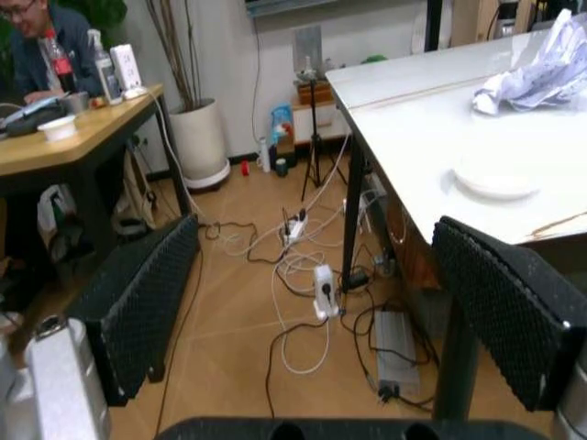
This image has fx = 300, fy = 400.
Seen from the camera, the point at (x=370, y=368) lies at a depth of 1084 mm.
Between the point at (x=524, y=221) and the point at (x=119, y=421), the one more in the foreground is the point at (x=524, y=221).
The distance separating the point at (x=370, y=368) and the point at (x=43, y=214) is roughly 2320 mm.
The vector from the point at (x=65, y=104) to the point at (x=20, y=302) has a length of 891 mm.
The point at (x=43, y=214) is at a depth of 2071 mm.
